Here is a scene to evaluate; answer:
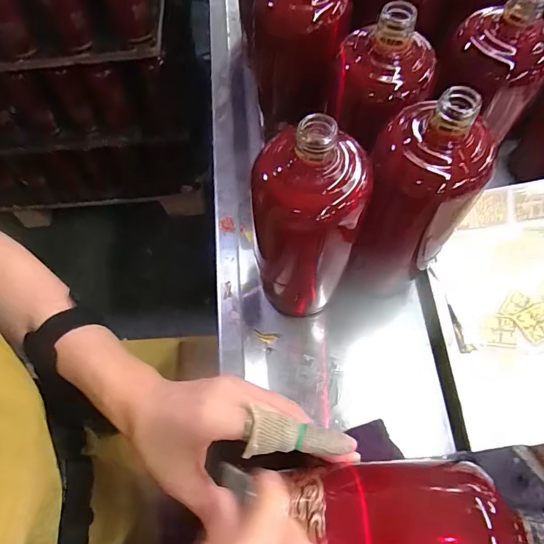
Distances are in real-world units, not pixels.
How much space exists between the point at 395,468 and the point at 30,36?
979 mm

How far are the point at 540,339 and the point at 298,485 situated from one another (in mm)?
287

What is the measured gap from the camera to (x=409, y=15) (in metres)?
0.31

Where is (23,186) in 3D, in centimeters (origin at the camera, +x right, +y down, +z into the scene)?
(-71.2, -23.1, 117.6)

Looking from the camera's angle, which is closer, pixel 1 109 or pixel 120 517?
pixel 120 517

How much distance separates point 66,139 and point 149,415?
3.330ft

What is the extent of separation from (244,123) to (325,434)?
0.45m

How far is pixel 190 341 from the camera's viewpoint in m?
0.50

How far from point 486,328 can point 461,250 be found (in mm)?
82

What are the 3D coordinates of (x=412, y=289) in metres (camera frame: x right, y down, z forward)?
(0.140, 0.022, 0.421)

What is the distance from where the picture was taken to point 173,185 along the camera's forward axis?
1.22 metres

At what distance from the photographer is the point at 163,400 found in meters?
0.27

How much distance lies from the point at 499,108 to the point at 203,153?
0.90m

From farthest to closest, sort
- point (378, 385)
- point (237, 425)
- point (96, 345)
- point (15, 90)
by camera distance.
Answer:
point (15, 90), point (378, 385), point (96, 345), point (237, 425)

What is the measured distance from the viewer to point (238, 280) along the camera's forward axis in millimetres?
418

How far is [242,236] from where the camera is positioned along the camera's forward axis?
1.459 ft

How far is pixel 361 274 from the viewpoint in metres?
0.45

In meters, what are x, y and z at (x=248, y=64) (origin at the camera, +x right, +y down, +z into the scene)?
(-0.033, -0.253, 0.554)

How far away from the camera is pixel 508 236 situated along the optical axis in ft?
1.44

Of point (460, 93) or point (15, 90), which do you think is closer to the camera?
point (460, 93)

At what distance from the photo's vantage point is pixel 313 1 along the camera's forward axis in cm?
36.9

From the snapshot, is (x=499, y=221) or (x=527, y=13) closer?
(x=527, y=13)

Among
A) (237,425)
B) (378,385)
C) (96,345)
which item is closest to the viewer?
(237,425)
